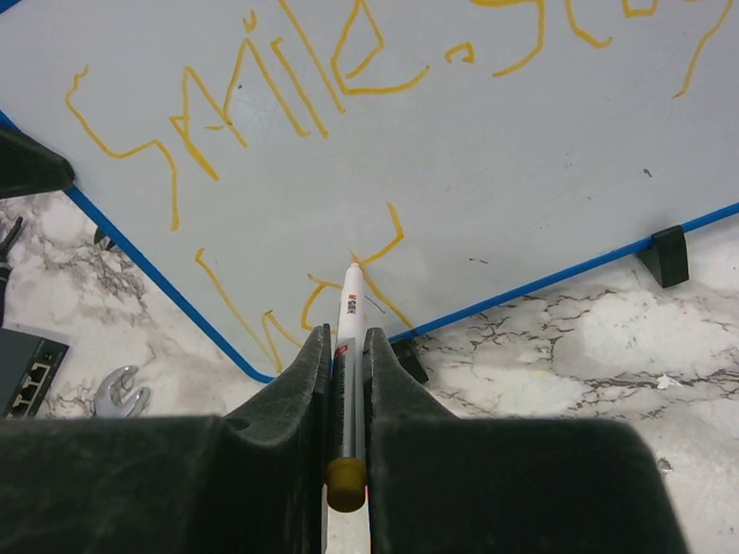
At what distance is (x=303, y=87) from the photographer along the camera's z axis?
171 millimetres

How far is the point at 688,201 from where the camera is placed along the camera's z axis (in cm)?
21.2

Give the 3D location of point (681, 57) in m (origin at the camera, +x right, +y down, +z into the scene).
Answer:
(0.120, -0.087, 0.173)

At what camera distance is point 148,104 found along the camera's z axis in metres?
0.169

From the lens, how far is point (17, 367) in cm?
35.1

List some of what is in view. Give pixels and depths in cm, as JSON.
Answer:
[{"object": "white marker", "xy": [351, 309], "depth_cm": 16.9}]

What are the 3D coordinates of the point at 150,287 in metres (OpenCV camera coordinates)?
(-0.183, 0.006, 0.371)

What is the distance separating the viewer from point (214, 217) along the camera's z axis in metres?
0.199

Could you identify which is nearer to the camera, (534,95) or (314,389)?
(314,389)

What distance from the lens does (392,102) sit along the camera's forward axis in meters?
0.178

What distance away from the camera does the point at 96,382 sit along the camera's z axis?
1.143 ft

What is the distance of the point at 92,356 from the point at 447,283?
11.82 inches

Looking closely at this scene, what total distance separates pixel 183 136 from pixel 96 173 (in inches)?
1.56

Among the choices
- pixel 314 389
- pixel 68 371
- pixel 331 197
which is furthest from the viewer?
pixel 68 371

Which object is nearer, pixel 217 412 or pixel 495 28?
pixel 495 28

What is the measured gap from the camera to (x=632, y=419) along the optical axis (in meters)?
0.213

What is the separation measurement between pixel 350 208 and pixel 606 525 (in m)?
0.182

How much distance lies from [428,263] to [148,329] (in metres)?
0.244
